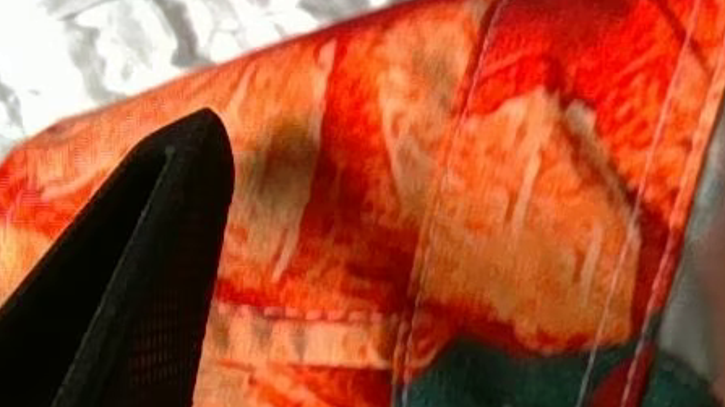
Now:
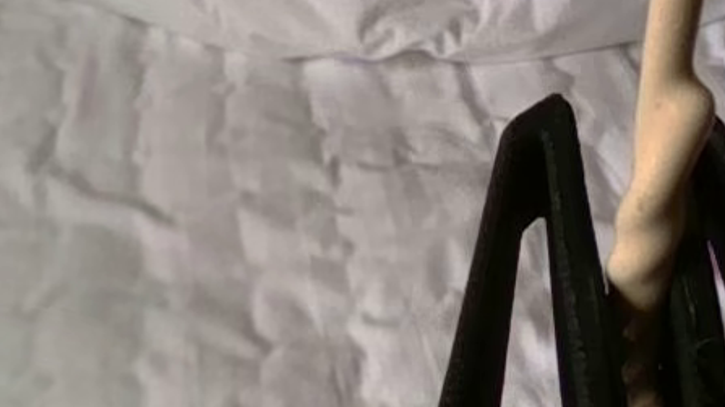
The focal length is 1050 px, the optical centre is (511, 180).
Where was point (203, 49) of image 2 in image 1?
out of view
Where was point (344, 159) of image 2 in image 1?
out of view
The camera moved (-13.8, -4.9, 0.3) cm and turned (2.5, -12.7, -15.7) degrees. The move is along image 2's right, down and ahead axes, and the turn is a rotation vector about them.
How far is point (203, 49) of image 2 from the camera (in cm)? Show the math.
In image 1: out of view, so can't triangulate
Depth by eye ≈ 86.7 cm
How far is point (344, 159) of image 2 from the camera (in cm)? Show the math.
In image 1: out of view, so can't triangulate
Depth by eye ≈ 74.9 cm
